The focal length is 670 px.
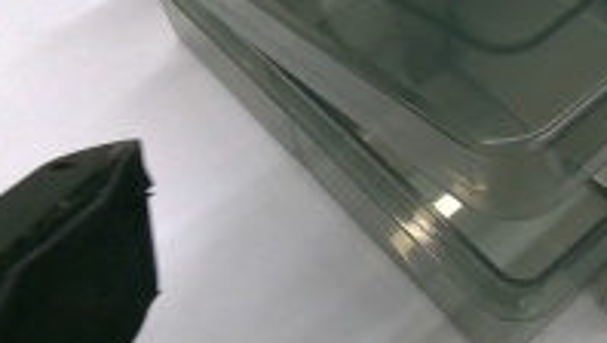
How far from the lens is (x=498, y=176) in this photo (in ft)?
0.317

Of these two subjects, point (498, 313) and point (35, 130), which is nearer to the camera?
point (498, 313)

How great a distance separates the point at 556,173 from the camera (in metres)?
0.096

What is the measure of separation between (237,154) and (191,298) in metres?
0.037

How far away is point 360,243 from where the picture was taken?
0.147 metres

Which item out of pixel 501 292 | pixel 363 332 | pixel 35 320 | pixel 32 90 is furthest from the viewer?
pixel 32 90

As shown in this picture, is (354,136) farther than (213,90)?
No

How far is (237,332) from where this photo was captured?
0.462ft

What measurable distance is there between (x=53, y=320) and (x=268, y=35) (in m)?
0.066

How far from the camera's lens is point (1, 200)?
81 millimetres

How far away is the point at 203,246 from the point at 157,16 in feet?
0.257

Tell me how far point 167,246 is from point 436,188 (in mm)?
75

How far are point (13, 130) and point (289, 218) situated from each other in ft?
0.258

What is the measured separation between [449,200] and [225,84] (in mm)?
92

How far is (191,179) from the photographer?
6.49 inches

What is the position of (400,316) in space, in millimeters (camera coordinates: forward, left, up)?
(136, -20, -30)

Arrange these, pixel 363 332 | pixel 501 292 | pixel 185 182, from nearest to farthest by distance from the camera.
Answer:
1. pixel 501 292
2. pixel 363 332
3. pixel 185 182

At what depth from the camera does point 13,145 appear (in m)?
0.180

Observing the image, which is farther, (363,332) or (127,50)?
(127,50)

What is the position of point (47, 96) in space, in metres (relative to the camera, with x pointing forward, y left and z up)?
(0.188, 0.066, 0.020)

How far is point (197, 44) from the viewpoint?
17.6cm

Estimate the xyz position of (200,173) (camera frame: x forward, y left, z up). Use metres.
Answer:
(0.165, 0.024, 0.000)

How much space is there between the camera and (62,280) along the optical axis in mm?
76
